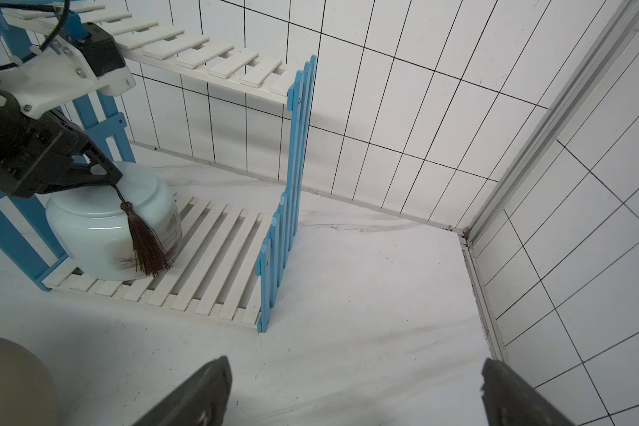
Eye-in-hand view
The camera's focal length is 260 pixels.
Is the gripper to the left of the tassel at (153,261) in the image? No.
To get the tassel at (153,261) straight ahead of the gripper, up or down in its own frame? down
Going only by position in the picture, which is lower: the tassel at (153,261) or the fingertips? The fingertips.
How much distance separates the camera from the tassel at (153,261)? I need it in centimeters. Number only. 33.7
